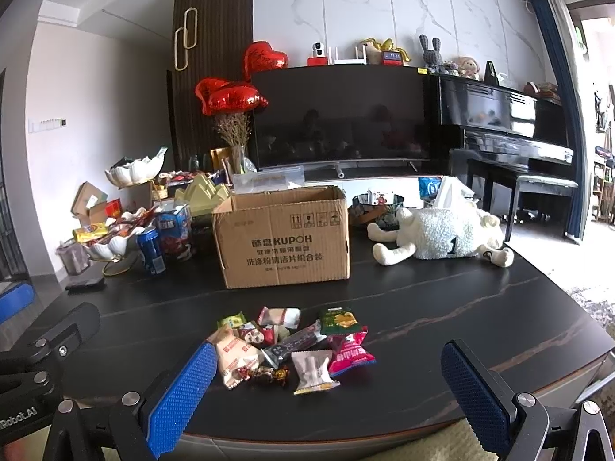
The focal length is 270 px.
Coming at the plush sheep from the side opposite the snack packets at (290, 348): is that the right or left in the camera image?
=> right
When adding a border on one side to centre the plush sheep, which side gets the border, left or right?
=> right
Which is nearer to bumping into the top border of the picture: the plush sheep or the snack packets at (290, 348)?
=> the plush sheep
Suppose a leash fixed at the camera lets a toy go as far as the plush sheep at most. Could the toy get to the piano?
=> no
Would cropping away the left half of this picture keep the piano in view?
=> yes
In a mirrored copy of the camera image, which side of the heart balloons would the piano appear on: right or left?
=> left
